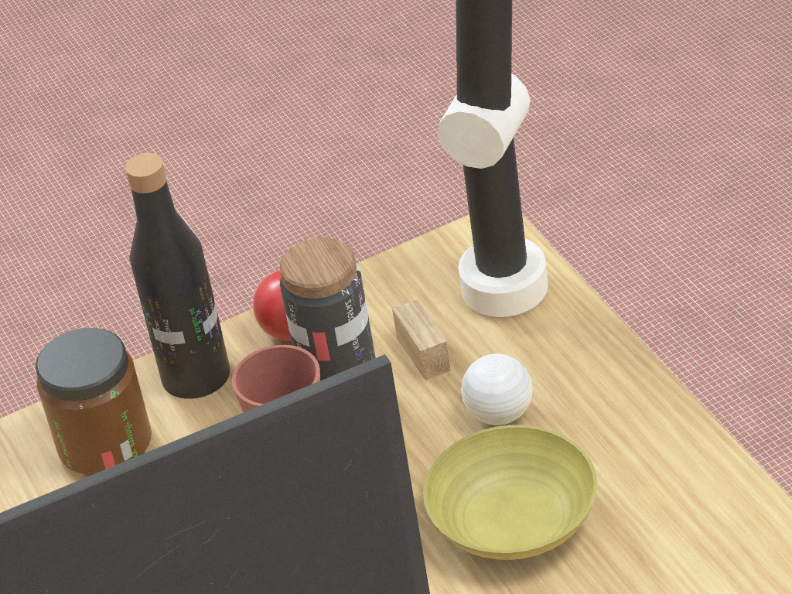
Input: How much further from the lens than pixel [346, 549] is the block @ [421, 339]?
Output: 1.9 ft
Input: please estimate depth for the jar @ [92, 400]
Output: 6.1 ft
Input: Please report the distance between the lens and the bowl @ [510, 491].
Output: 6.0 ft
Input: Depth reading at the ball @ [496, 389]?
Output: 6.1 ft
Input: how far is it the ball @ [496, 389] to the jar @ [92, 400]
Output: 1.1 ft
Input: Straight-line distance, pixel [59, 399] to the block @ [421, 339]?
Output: 1.0 ft
